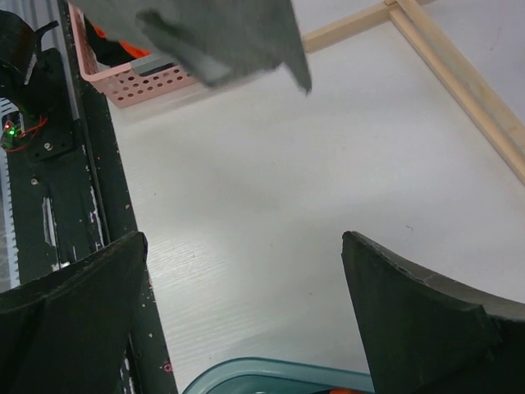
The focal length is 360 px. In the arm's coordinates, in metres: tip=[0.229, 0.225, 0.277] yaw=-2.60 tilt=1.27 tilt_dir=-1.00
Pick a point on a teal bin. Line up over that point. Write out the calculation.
Teal bin: pixel (244, 375)
Going straight down, the gripper lands at: (272, 302)
Error right in the image ~ -0.023 m
Error up in the image ~ -0.069 m
Image right, in the arm's axes = (cos(yaw), sin(yaw)) = (cos(-2.60), sin(-2.60)) = (-0.857, -0.516)
Image up, in the arm's axes = (-sin(yaw), cos(yaw)) = (0.516, -0.857)
Move = error right * image right + error up * image up = -0.023 * (-0.857, -0.516) + (-0.069) * (0.516, -0.857) = (-0.016, 0.071) m
New position = tip + move = (0.229, 0.225) + (-0.016, 0.071) = (0.213, 0.296) m
Length of the move = sqrt((-0.016)**2 + 0.071**2) = 0.073 m
Already lined up (within 0.02 m)? 0.073 >= 0.02, so no
